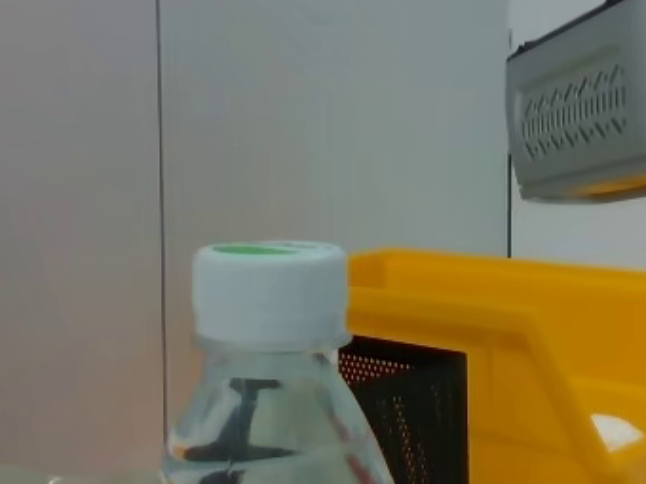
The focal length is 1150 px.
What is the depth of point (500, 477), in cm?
52.1
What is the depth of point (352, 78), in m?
0.782
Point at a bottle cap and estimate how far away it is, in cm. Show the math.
Pixel: (272, 295)
Opposite edges: (194, 296), (346, 296)
Span in pixels = 346 - 194 = 152 px
True span ~ 3.0 cm
Depth = focal length * true span / span in pixels = 1150 * 3.0 / 152 = 22.7 cm
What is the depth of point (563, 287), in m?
0.631
